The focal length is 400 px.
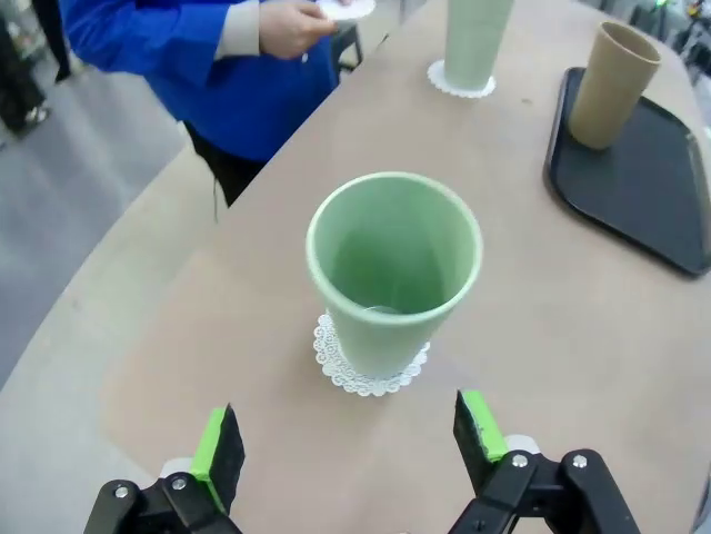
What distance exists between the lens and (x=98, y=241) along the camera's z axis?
4.637 feet

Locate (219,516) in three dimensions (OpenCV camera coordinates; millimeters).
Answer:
(-30, 55, 78)

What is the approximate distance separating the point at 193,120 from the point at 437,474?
57.8cm

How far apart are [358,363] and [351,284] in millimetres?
54

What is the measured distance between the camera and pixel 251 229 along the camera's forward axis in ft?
1.219

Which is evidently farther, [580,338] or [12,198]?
[12,198]

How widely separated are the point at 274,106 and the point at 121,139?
156.2 centimetres

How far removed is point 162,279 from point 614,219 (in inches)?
52.93

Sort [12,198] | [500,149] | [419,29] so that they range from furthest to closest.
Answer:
[12,198]
[419,29]
[500,149]

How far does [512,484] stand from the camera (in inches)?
3.22

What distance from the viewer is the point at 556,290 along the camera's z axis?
1.143 feet

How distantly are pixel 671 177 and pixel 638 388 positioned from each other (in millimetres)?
350

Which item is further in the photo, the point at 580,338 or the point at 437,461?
the point at 580,338

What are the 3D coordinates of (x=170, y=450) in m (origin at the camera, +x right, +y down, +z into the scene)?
(-0.138, 0.135, 0.271)

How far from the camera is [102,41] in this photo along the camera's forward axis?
365mm

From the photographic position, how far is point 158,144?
168.4cm

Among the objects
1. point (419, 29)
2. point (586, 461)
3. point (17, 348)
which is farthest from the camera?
point (17, 348)

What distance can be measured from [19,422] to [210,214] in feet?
3.583

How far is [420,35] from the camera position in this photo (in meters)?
0.585

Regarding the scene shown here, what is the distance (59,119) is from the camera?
183.3 centimetres

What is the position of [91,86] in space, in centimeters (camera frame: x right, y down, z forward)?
(-161.7, -118.5, 197.6)

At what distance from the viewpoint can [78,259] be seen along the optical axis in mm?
1366
